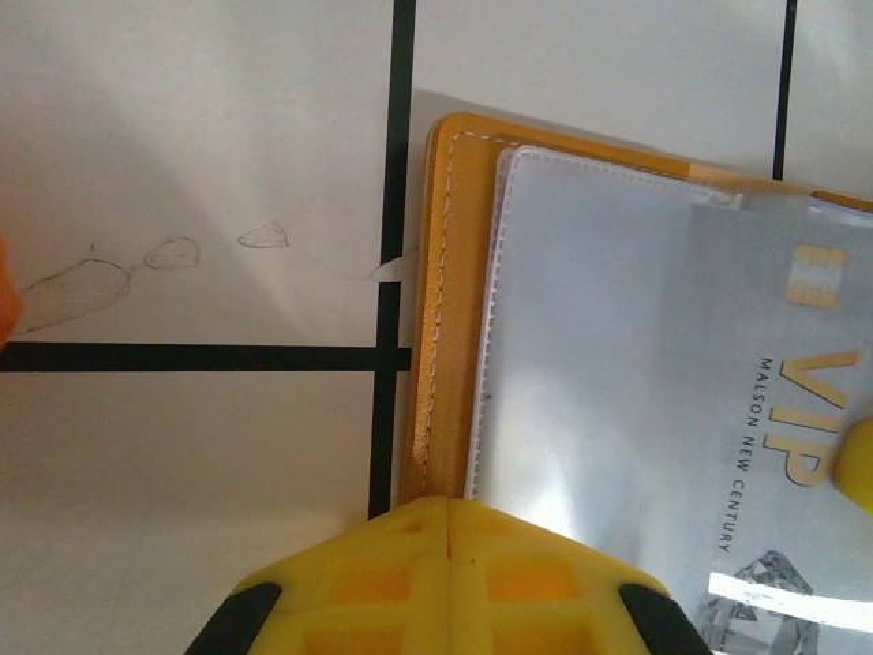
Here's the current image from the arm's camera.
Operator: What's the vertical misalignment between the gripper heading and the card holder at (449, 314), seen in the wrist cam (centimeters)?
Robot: up by 3
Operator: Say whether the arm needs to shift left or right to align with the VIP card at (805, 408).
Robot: right
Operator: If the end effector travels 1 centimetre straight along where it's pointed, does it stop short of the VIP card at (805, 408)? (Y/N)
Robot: Y
